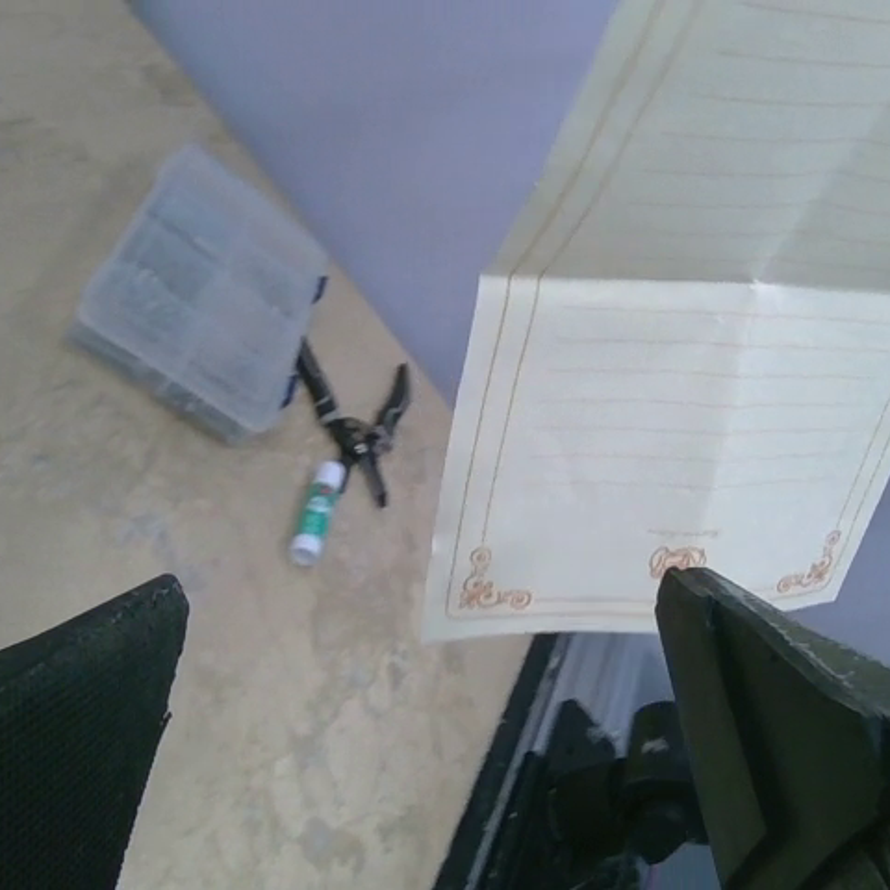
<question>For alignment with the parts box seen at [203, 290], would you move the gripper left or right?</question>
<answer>Left.</answer>
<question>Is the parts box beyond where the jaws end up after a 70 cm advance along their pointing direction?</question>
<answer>No</answer>
